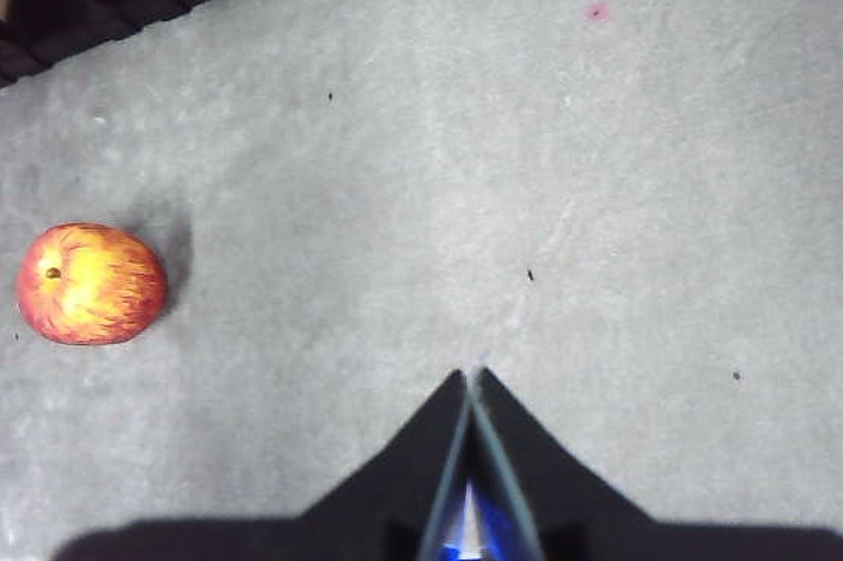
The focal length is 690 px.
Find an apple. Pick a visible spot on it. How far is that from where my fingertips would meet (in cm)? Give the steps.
Where the fingertips would meet: at (473, 386), depth ≈ 13.4 cm
Apple: at (89, 282), depth ≈ 38.3 cm
Ahead = object depth - fingertip depth = 38.3 - 13.4 = 24.9 cm
Right of the fingertips ≈ -21.2 cm
Down from the fingertips ≈ -1.0 cm
Straight-line distance = √(ahead² + right² + down²) = √(24.9² + (-21.2)² + (-1.0)²) = 32.7 cm
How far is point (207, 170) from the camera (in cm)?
43.4
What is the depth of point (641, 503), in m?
0.301
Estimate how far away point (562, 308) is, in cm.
32.7
